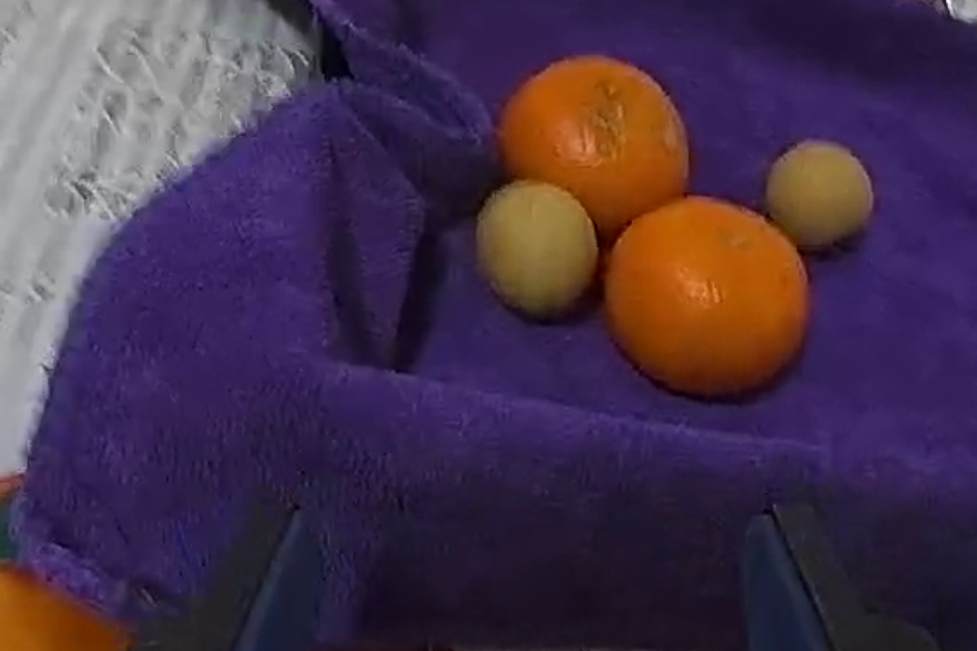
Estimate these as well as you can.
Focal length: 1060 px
Which one's further back, the small yellow fruit at (x=534, y=239) or the purple cloth at (x=287, y=325)?
Answer:
The small yellow fruit.
Edge to edge, how wide is the small yellow fruit at (x=534, y=239) in inches?
Answer:
0.9in.
